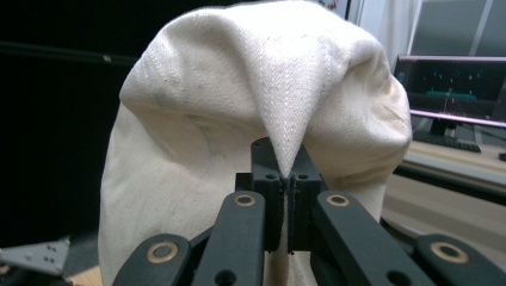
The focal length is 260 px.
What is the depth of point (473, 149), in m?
1.37
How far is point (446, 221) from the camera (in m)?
1.23
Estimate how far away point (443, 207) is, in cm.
123.9
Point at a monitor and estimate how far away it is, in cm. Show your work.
Pixel: (454, 86)
Edges: (449, 56), (449, 128)
Size in the image = 128 − 56 = 72 px
Actual size ≈ 45.1 cm
Depth = focal length × actual size / size in the image = 260 × 45.1 / 72 = 162.9 cm
